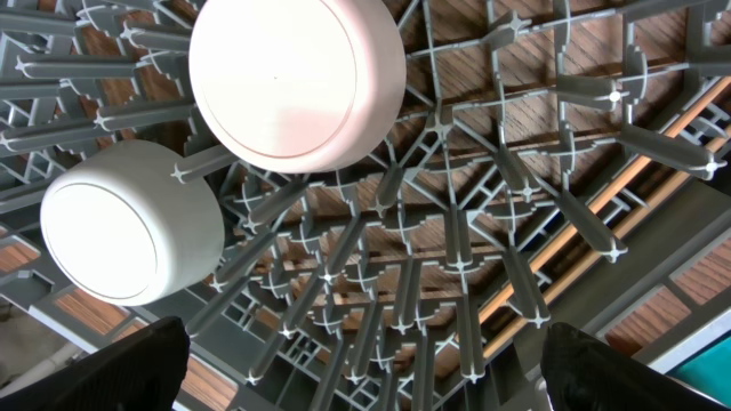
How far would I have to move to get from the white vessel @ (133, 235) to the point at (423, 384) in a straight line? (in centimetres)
Approximately 21.8cm.
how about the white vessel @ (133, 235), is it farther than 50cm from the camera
nope
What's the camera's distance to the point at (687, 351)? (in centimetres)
17.9cm.
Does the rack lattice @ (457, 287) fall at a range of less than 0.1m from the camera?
nope
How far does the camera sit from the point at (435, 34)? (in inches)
Looks like 9.2in.
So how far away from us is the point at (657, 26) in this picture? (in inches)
Maybe 8.5in.
